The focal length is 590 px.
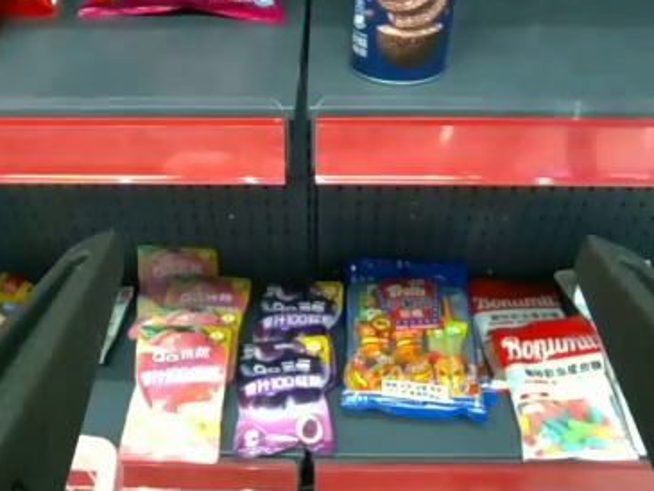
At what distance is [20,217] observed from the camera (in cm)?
75.7

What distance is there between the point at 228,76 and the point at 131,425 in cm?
42.3

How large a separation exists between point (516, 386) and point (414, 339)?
127mm

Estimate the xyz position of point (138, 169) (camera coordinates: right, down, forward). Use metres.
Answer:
(-0.117, -0.047, 0.361)

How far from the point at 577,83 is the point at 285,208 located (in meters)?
0.436

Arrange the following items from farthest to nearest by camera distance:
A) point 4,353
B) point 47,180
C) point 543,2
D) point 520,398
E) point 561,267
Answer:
1. point 561,267
2. point 520,398
3. point 543,2
4. point 47,180
5. point 4,353

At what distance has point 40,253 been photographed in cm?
79.4

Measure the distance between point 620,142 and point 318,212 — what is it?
1.467 feet

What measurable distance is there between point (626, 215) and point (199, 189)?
21.90 inches

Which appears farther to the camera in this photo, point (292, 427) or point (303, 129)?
point (292, 427)

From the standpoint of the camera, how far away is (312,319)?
739mm

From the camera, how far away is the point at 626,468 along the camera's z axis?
0.619 metres

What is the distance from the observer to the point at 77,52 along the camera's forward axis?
16.87 inches

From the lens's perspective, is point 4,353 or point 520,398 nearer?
point 4,353

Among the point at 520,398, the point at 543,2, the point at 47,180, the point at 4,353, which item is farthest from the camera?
the point at 520,398

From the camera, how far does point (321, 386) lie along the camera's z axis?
66.8 cm

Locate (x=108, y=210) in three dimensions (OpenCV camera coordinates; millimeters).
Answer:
(-285, -44, 753)

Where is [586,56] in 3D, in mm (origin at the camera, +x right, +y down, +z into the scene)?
(179, -130, 414)

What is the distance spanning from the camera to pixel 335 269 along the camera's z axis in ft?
2.702

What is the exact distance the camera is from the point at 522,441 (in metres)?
0.634

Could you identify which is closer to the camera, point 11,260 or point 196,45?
point 196,45

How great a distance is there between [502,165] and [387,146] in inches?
2.79

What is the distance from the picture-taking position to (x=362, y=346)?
690 millimetres
